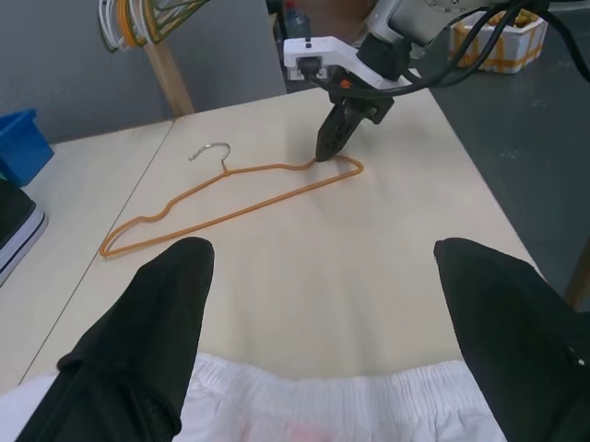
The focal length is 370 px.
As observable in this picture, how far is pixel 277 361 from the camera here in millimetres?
236

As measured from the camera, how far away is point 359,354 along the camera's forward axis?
0.749 ft

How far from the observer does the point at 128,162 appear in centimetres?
52.7

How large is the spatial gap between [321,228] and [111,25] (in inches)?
14.52

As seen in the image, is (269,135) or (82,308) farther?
(269,135)

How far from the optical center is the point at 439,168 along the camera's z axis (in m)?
0.354

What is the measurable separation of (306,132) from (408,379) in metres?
0.333

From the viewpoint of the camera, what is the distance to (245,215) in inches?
14.35

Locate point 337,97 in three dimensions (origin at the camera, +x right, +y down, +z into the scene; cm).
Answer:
(3.9, -11.4, 32.9)

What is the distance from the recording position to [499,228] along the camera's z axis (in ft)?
0.931

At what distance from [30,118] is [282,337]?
0.568 meters

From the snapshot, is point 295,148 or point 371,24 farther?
point 295,148

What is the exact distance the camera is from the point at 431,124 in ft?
1.357

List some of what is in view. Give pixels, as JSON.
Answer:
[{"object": "hanger", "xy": [230, 198]}]

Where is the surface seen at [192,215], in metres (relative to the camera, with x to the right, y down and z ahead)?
(-0.109, -0.008, 0.384)

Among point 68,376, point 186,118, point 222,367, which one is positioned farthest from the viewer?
point 186,118

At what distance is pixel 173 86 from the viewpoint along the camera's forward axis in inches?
21.87

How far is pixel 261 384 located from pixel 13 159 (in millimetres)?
531
